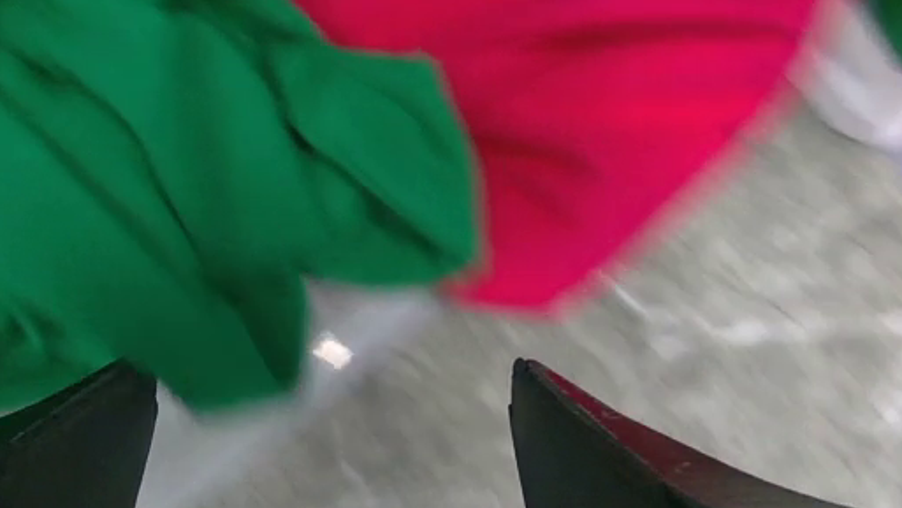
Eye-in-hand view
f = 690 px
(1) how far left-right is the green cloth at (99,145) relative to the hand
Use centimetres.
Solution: 4.3 centimetres to the left.
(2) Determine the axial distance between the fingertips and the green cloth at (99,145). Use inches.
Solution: 0.8 inches.
